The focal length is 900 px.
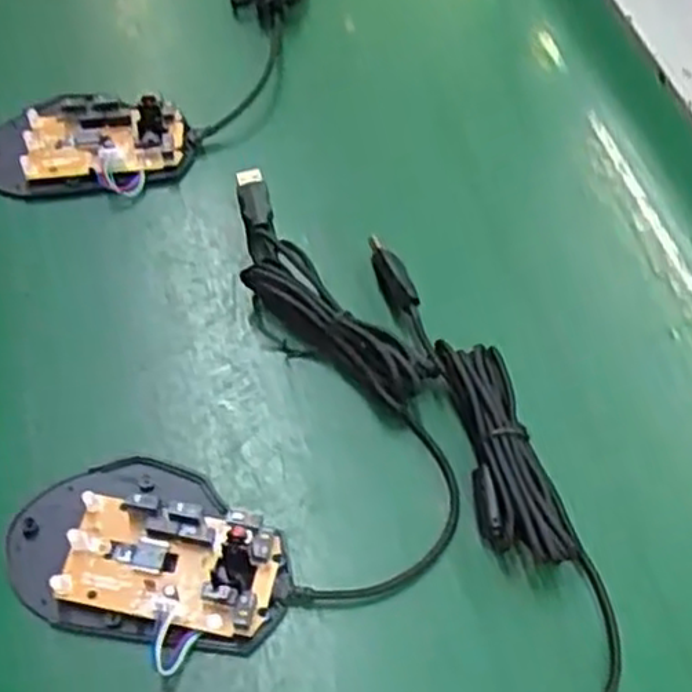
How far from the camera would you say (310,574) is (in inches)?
13.23

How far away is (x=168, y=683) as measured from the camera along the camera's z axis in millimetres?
309

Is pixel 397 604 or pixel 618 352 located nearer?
pixel 397 604

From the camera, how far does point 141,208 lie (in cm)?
45.8

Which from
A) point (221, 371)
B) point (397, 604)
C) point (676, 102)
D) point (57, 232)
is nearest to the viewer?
point (397, 604)

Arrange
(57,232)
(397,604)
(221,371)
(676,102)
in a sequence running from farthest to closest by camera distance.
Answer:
(676,102) > (57,232) > (221,371) > (397,604)

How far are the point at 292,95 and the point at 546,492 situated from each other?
0.262m

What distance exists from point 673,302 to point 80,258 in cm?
28.0

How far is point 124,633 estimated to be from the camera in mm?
317

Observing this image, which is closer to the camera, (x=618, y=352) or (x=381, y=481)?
(x=381, y=481)

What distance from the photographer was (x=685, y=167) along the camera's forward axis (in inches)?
18.67

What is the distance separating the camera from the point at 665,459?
37.1cm

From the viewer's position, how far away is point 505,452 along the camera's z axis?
1.143ft

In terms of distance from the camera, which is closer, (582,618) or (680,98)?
(582,618)

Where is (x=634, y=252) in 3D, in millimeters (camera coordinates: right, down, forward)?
(132, -41, 434)

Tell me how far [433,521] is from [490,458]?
3.3 cm

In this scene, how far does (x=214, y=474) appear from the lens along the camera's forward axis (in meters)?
0.361

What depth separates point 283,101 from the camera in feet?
1.602

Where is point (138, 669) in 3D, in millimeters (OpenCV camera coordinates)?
(-76, 118, 311)

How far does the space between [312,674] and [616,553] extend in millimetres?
126

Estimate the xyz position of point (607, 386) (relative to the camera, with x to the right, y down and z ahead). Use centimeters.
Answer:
(11.3, 1.9, 39.9)

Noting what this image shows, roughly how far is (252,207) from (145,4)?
0.202 metres

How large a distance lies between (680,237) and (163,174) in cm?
25.4
